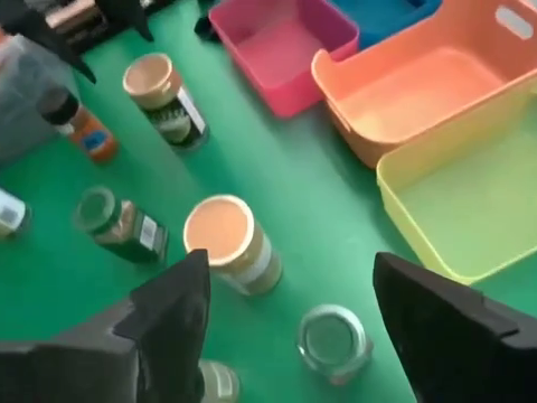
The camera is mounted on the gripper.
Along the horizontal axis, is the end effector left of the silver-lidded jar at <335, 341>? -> yes
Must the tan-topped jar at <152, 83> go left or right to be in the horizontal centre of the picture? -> right
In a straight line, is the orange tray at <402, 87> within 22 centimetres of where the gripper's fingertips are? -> no
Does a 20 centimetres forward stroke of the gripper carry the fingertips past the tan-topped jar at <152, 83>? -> no
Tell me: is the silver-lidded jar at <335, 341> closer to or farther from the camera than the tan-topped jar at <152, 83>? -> closer
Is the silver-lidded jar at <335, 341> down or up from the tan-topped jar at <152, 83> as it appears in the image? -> down
